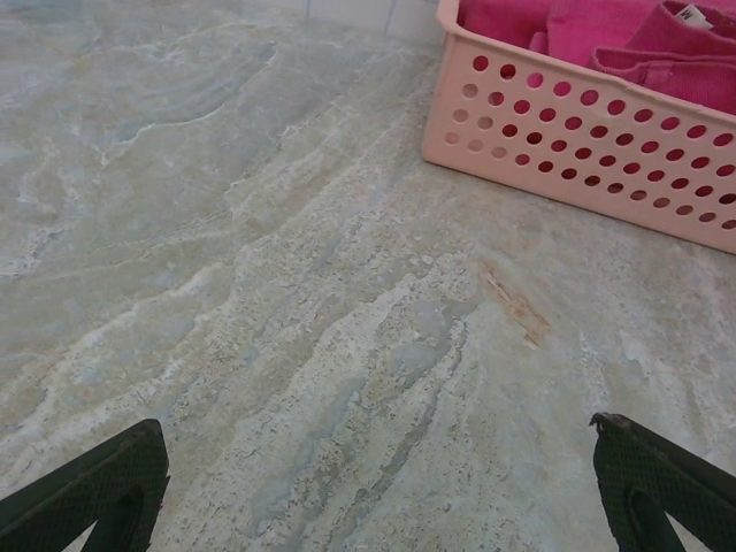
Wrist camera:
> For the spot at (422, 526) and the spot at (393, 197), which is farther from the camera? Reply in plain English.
Of the pair the spot at (422, 526) and the spot at (393, 197), the one farther out is the spot at (393, 197).
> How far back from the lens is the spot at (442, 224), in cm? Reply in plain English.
The spot at (442, 224) is at a depth of 25.4 cm.
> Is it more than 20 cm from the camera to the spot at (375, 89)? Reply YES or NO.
YES
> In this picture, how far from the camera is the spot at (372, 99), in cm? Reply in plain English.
From the lens, the spot at (372, 99) is about 33.0 cm away.
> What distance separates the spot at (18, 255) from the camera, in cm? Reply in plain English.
The spot at (18, 255) is at a depth of 18.9 cm.
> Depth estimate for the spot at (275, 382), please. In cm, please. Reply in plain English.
The distance from the camera to the spot at (275, 382) is 17.6 cm.
